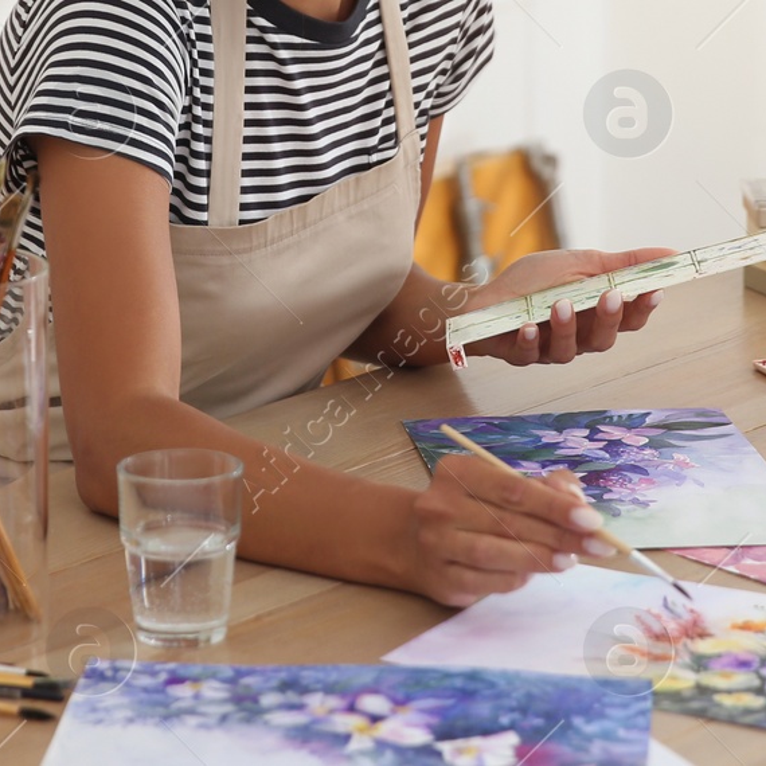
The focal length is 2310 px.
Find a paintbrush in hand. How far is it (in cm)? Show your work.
Pixel: (596, 532)
Endpoints: (442, 426), (694, 597)
Span in pixels = √((694 − 442)² + (597 − 426)²) = 305 px
Real span ≈ 15.6 cm
Depth = focal length × real span ÷ span in pixels = 2310 × 15.6 ÷ 305 = 118.2 cm
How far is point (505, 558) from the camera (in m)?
1.205
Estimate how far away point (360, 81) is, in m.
1.700
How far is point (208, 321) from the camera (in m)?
1.646
